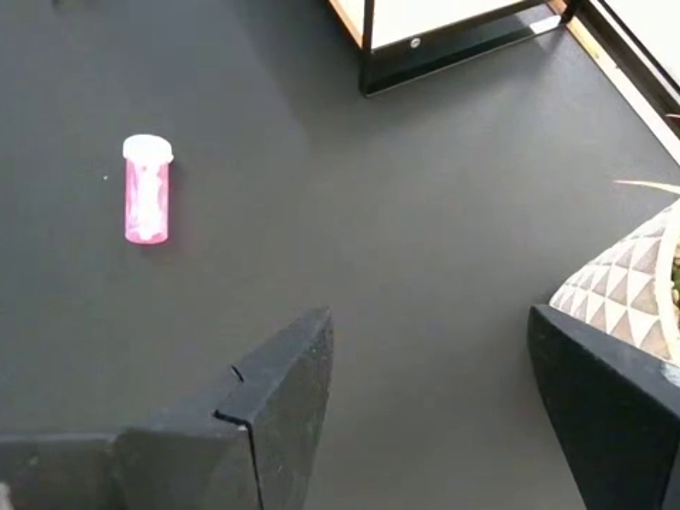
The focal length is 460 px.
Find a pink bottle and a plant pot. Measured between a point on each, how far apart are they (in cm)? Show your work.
Pink bottle: pixel (148, 149), depth ≈ 28.0 cm
Plant pot: pixel (614, 295), depth ≈ 20.3 cm
Difference across the image ≈ 26.0 cm
Depth difference = 28.0 - 20.3 = 7.7 cm
Straight-line distance = √(difference across the image² + depth difference²) = √(26.0² + 7.7²) = 27.1 cm
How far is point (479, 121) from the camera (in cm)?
34.5
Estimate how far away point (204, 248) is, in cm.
28.3
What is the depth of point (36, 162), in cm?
28.9
